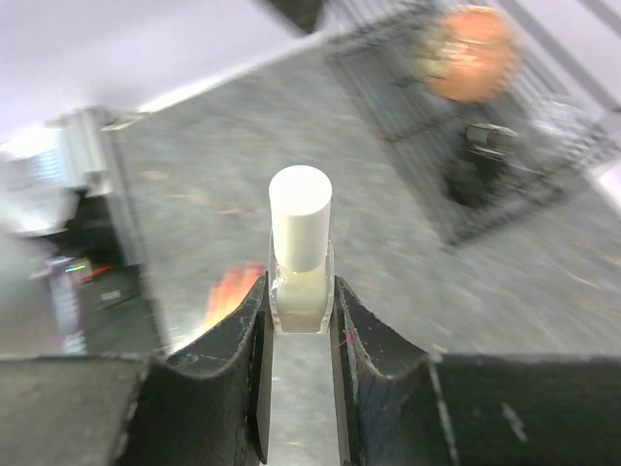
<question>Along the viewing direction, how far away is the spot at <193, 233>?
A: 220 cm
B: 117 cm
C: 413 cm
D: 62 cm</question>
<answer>D</answer>
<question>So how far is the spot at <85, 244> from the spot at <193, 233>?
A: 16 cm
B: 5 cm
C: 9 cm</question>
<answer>A</answer>
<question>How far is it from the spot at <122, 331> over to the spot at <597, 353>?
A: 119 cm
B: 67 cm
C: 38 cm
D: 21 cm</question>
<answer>B</answer>
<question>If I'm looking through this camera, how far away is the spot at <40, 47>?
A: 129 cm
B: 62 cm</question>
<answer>B</answer>
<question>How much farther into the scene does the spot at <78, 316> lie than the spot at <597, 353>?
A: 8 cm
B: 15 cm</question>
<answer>A</answer>
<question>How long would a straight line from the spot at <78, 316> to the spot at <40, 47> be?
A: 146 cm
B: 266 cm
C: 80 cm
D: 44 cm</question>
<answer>D</answer>
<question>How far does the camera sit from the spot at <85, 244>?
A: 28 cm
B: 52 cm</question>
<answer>B</answer>
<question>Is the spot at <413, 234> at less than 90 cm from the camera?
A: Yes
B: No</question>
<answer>A</answer>
